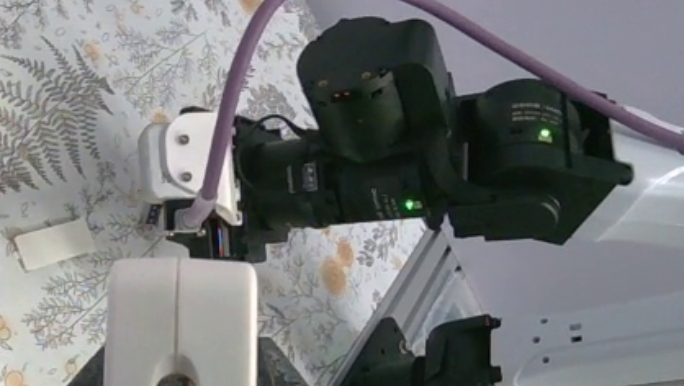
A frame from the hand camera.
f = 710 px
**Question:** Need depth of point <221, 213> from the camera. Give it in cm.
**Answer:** 39.0 centimeters

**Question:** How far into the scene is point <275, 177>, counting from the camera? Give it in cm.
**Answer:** 43.1 centimeters

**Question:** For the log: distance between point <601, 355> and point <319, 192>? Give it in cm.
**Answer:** 25.7 centimeters

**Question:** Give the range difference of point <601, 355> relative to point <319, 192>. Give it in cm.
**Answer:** 11.3 centimeters

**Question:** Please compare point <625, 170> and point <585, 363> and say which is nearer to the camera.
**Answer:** Point <625, 170>

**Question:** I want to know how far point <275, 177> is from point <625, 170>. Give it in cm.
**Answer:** 18.6 centimeters

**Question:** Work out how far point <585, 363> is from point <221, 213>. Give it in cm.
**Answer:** 30.9 centimeters

